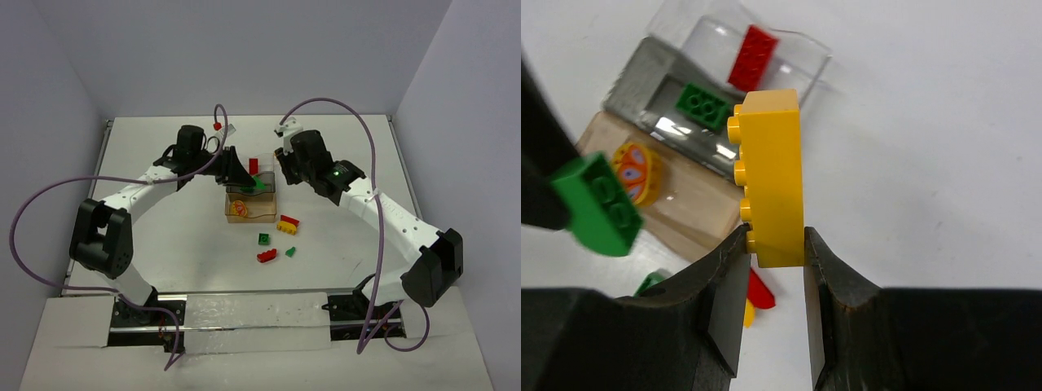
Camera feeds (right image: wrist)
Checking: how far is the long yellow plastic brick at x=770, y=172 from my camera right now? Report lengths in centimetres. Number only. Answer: 11.1
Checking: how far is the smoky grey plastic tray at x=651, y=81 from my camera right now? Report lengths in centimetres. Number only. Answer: 33.9
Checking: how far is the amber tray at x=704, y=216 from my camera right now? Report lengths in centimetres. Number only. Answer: 35.5
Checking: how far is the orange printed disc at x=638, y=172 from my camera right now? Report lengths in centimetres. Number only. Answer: 31.7
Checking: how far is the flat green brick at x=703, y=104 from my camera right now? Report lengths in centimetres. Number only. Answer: 33.8
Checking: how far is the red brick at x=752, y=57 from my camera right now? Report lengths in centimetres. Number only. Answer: 32.8
